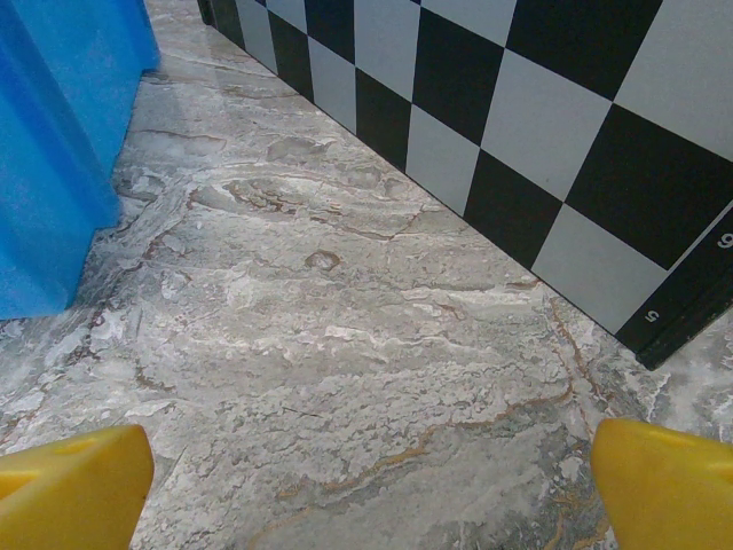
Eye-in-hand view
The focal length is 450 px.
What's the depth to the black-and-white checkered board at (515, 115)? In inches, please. 6.1
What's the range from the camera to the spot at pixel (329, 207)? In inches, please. 8.4
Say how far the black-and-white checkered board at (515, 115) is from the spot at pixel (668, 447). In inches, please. 4.6
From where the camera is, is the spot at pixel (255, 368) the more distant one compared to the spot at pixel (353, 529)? yes
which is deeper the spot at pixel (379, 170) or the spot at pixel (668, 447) spot at pixel (379, 170)
